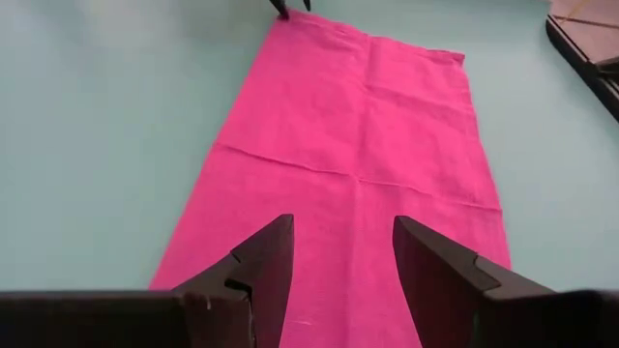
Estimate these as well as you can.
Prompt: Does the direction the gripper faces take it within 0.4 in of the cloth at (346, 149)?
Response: No

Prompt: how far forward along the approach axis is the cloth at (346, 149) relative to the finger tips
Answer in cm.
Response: 16 cm

